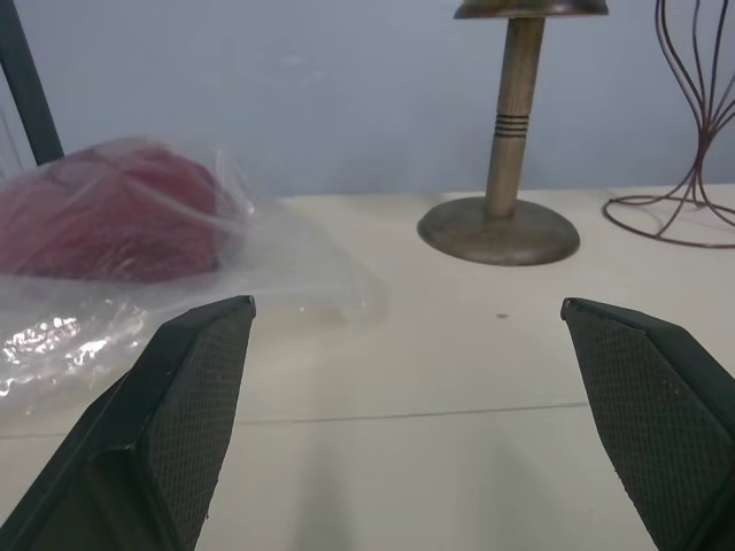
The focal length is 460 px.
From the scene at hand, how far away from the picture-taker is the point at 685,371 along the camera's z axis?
0.067m

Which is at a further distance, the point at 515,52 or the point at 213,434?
the point at 515,52

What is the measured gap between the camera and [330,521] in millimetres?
197

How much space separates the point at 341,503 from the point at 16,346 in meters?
0.214

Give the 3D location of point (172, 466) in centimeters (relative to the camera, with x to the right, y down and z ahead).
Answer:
(-2.7, 2.6, 6.3)

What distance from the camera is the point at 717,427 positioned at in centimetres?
6.0

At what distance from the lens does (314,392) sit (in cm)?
27.0

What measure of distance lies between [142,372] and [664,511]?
8.1cm

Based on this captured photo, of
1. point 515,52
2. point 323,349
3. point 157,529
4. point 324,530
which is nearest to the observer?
point 157,529

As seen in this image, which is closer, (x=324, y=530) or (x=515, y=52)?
(x=324, y=530)

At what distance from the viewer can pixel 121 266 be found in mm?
314

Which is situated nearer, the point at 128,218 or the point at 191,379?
the point at 191,379

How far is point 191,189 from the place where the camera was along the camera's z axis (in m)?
0.358

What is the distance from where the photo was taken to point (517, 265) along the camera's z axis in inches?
16.42

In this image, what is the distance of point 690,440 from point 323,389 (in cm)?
22.5

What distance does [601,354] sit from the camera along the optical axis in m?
0.089

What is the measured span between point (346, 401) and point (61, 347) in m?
0.174

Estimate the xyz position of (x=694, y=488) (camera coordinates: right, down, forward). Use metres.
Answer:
(0.045, 0.029, 0.063)

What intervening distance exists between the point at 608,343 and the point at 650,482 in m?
0.025

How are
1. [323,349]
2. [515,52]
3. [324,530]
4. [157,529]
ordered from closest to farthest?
[157,529], [324,530], [323,349], [515,52]

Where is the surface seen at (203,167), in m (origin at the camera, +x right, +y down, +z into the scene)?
(-0.144, -0.098, 0.396)

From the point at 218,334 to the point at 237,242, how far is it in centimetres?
31.6

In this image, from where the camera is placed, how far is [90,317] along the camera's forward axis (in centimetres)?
29.1
